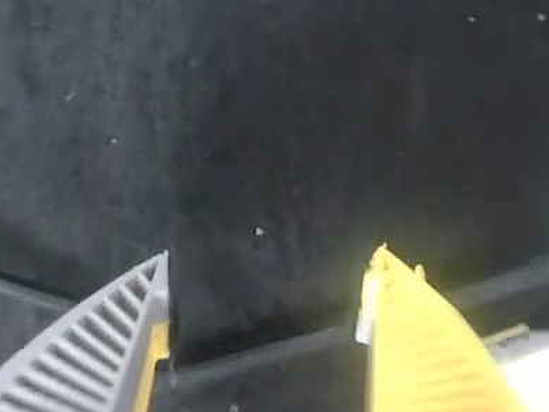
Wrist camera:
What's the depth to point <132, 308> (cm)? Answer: 10.6
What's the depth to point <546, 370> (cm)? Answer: 13.9
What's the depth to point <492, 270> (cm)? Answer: 14.0
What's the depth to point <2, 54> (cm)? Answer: 11.7
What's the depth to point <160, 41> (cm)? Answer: 11.9
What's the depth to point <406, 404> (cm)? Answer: 9.0
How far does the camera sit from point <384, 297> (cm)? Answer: 11.1
